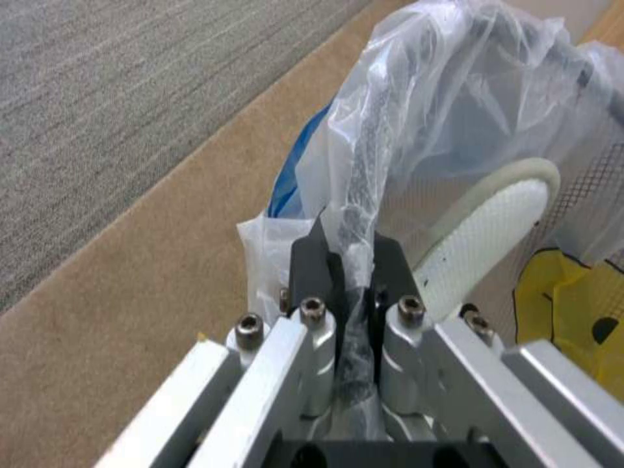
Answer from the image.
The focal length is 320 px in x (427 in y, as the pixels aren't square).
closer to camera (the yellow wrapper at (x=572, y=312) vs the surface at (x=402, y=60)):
surface at (x=402, y=60)
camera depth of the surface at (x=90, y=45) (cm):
63.2
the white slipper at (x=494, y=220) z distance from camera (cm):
18.4
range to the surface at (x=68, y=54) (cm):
61.0
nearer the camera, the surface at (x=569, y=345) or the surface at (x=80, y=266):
surface at (x=569, y=345)
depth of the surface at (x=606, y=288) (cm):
18.6
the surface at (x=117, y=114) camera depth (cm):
58.9
